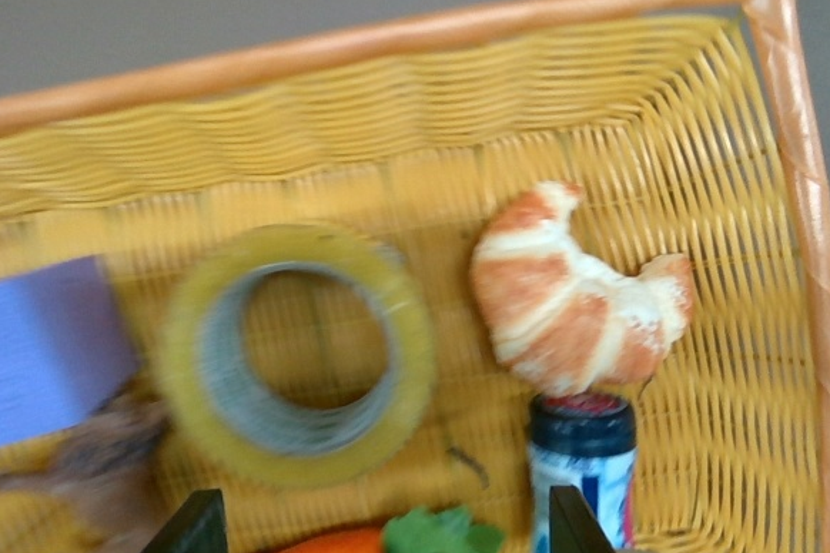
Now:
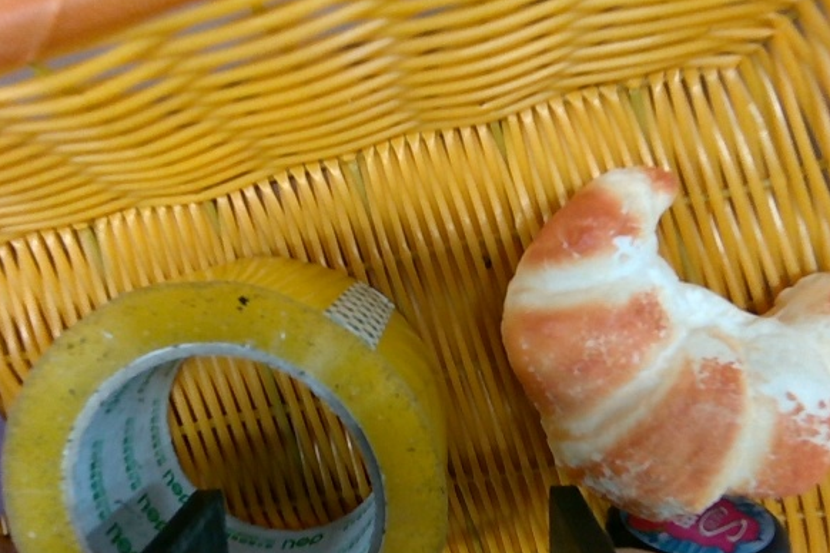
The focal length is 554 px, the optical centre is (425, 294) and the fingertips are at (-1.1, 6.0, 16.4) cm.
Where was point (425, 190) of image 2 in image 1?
[427, 185]
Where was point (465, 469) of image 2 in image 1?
[440, 374]
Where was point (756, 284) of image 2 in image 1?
[631, 260]
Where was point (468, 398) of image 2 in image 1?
[447, 324]
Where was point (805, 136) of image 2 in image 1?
[660, 172]
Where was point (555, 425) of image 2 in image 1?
[500, 333]
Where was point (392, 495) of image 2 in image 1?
[401, 363]
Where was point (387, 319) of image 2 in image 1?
[402, 264]
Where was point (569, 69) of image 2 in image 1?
[523, 118]
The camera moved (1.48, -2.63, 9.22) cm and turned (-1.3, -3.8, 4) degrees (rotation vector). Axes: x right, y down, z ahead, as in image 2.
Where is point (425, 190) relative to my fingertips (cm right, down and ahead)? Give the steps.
Match in image 1: (427, 185)
Lens distortion: small
Without the rotation = (427, 185) rotated by (1.3, 3.8, -4) degrees = (456, 170)
Shift in x = 456 - 425 = 31 px
Pixels from centre = 456 - 425 = 31 px
Depth = (focal length · move right - pixels from centre · move ahead) / shift = (554 · 1.48 - 31 · 9.22) / 31 = (819.92 - 285.82) / 31 = 534.1 / 31 = 17.2 cm
Right of the camera = (x - centre x) · depth / focal length = (425 - 425) · 17.2 / 554 = 0.0 cm
Down from the camera = (y - centre y) · depth / focal length = (190 - 294) · 17.2 / 554 = -3.2 cm
Offset = (right, down, depth) - fingertips = (0.0, -3.2, 17.2) - (-1.1, 6.0, 16.4) = (1.1, -9.2, 0.8) cm
Between the fingers? no
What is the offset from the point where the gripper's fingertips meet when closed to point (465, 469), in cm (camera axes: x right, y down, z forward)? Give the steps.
Match in image 1: (440, 374)
Lens distortion: small
Without the rotation = (440, 374) rotated by (1.3, 3.8, -4) degrees = (482, 359)
Shift in y = 359 - 469 = -110 px
Pixels from centre = 359 - 294 = 65 px
Depth = (focal length · move down - pixels from centre · move ahead) / shift = (554 · (-2.63) - 65 · 9.22) / (-110) = (-1457.02 - 599.3) / (-110) = -2056.32 / (-110) = 18.7 cm
Right of the camera = (x - centre x) · depth / focal length = (465 - 425) · 18.7 / 554 = 1.4 cm
Down from the camera = (y - centre y) · depth / focal length = (469 - 294) · 18.7 / 554 = 5.9 cm
Offset = (right, down, depth) - fingertips = (1.4, 5.9, 18.7) - (-1.1, 6.0, 16.4) = (2.5, -0.1, 2.3) cm
Between the fingers? no
